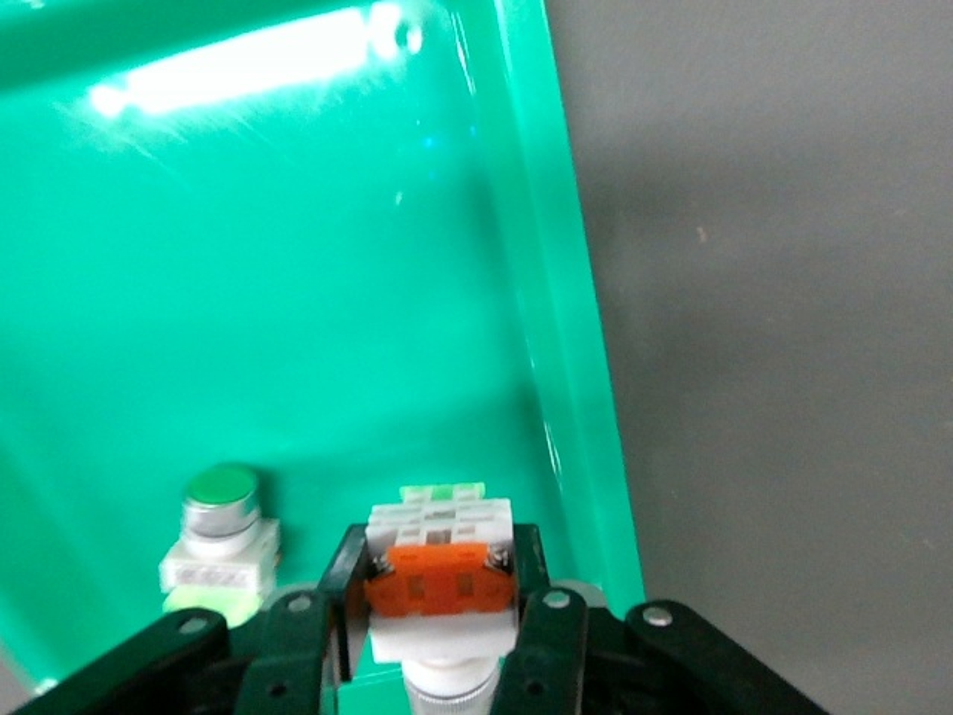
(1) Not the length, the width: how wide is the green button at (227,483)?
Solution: approx. 2.6 cm
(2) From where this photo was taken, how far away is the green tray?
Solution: approx. 20.9 cm
